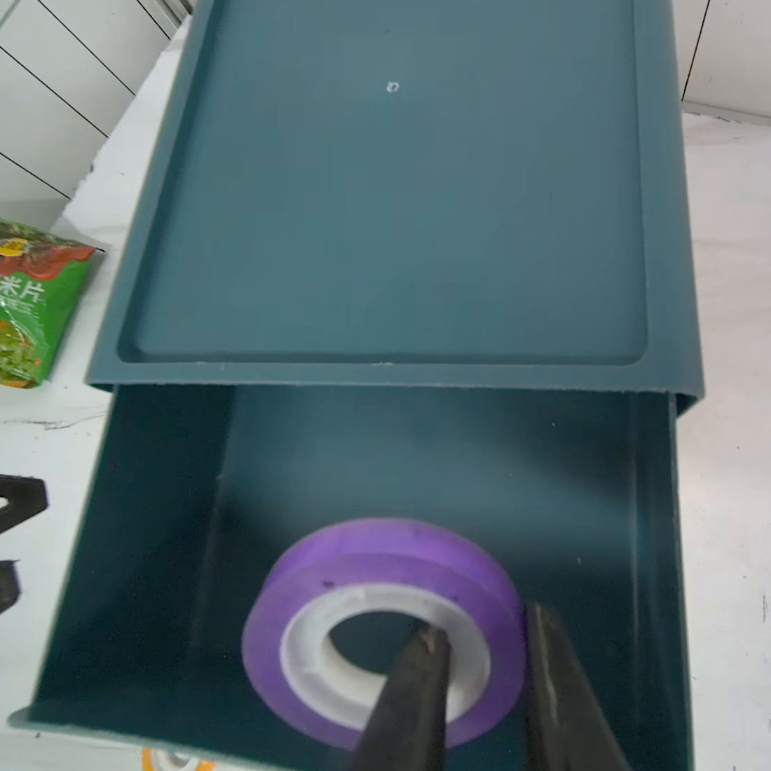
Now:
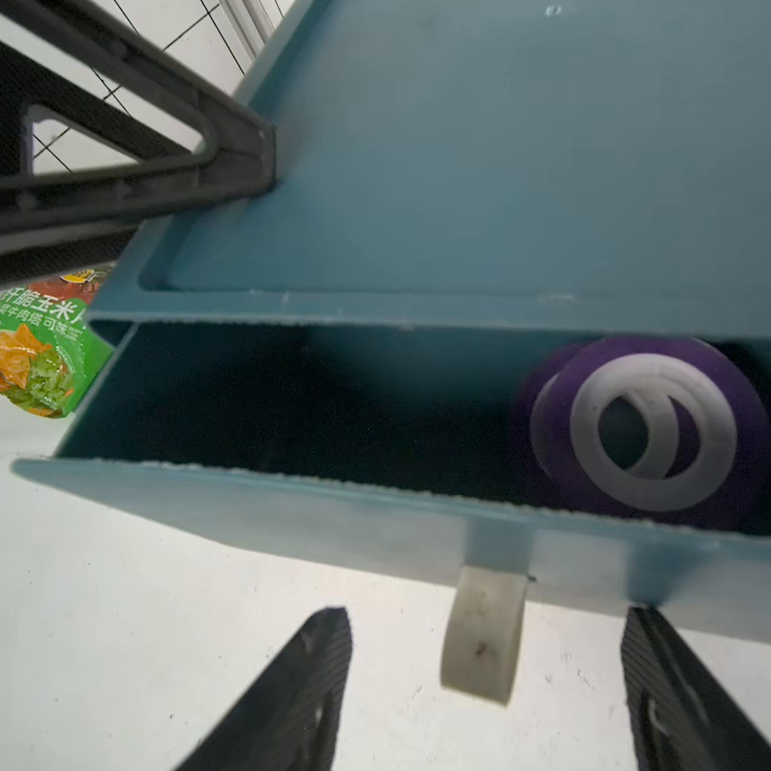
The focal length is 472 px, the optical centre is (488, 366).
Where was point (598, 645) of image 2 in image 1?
hidden
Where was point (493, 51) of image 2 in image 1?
[345, 124]
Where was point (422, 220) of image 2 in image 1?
[301, 296]
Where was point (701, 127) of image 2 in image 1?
[483, 212]
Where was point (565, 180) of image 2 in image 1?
[394, 260]
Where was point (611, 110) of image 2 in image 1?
[428, 192]
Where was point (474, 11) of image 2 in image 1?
[329, 74]
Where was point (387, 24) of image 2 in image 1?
[260, 88]
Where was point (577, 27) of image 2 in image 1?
[410, 97]
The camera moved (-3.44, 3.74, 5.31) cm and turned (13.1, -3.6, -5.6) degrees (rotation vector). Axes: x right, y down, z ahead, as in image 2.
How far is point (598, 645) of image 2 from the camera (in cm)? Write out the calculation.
In image 1: hidden, so can't triangulate
Estimated depth ≈ 24.5 cm
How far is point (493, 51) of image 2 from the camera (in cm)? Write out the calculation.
In image 1: (345, 124)
Lens distortion: small, but non-square pixels can throw off triangulation
Estimated depth ≈ 13.0 cm
